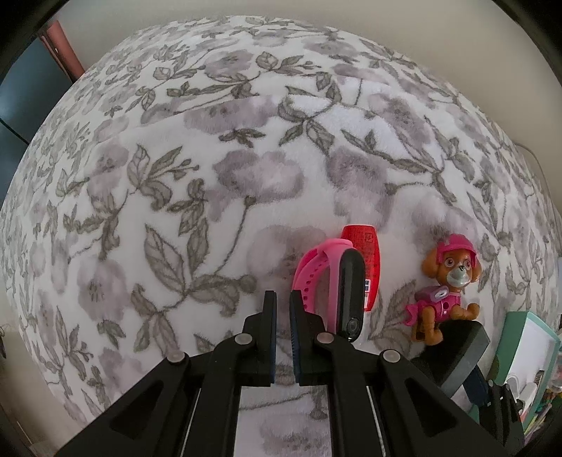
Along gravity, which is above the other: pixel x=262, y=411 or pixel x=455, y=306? Pixel x=455, y=306 is higher.
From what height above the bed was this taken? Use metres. The camera is at 0.14 m.
